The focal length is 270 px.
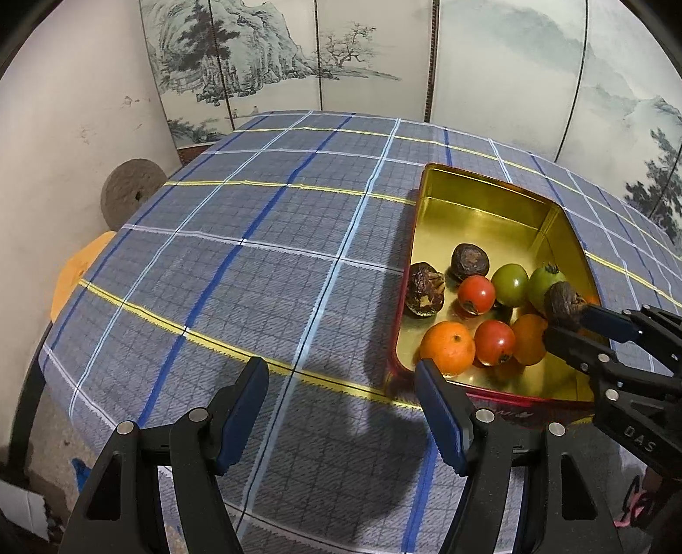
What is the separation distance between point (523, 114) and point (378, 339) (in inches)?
35.97

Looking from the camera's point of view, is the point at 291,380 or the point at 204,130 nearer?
the point at 291,380

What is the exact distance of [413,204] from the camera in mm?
295

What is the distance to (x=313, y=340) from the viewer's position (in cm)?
19.0

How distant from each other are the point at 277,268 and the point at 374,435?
0.16m

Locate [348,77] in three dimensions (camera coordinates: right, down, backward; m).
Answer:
(0.029, -0.767, -0.819)

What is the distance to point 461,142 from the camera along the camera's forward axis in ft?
1.44

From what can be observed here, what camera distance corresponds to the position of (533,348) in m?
0.15

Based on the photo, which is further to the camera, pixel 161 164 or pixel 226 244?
pixel 161 164

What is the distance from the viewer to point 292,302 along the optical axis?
212 millimetres

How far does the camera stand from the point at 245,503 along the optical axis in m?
0.12

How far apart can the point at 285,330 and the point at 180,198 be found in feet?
0.93

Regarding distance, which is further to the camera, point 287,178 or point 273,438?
point 287,178

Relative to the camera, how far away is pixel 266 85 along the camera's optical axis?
37.58 inches

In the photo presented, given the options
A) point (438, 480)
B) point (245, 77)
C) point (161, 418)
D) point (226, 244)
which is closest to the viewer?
point (438, 480)

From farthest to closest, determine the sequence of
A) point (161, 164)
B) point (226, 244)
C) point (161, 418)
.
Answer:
1. point (161, 164)
2. point (226, 244)
3. point (161, 418)

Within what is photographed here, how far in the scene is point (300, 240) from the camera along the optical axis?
10.20 inches

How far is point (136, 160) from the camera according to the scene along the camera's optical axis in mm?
1068

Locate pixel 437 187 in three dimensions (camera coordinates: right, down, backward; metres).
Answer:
(0.110, -0.103, -0.280)

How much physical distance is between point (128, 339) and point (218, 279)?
0.11 m

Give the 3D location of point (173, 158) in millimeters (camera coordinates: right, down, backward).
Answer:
(-1078, -786, -1366)

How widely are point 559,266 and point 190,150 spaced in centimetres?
178.4

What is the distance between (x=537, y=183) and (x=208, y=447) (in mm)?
528
